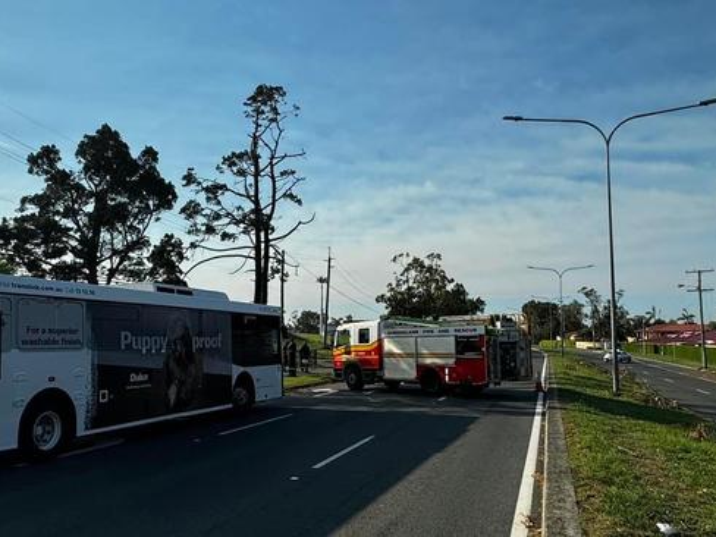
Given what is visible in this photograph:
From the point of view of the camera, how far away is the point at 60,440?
42.8 ft

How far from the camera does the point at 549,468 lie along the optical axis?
10744mm

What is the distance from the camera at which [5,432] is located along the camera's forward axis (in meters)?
11.7

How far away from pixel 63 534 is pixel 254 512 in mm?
2013

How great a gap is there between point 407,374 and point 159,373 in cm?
1364

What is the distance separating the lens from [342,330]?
31.6 metres

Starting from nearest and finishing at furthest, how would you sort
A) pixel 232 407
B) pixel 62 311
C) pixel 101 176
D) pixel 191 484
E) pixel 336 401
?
pixel 191 484 → pixel 62 311 → pixel 232 407 → pixel 336 401 → pixel 101 176

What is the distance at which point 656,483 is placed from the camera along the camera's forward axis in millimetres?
9564

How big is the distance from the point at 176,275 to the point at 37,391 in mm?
28099

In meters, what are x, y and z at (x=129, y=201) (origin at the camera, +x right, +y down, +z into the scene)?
(-12.39, -3.62, 40.98)

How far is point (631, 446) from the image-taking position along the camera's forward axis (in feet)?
43.0

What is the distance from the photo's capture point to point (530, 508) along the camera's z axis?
863cm

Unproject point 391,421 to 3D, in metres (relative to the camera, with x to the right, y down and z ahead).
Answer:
(0.78, 3.65, 18.14)

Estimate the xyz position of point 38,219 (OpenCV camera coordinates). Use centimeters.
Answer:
(-1623, -250, 3823)

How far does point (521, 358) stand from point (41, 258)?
24.5 meters

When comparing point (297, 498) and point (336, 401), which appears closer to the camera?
point (297, 498)

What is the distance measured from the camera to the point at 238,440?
47.9ft

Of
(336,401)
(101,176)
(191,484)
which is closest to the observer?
(191,484)

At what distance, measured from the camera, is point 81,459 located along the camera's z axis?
40.7 ft

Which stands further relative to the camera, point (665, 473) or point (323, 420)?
point (323, 420)

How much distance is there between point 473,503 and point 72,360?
25.9ft

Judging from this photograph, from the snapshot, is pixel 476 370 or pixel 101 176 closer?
pixel 476 370

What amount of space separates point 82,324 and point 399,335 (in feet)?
52.7
